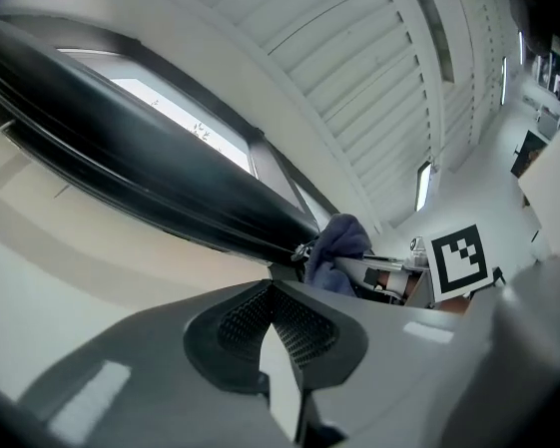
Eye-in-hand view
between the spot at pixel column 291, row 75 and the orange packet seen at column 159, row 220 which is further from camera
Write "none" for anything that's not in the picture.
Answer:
none
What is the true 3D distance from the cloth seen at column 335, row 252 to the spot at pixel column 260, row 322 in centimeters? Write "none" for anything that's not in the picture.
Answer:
around 13.0 centimetres
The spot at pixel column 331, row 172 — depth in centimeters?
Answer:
around 132.1 centimetres
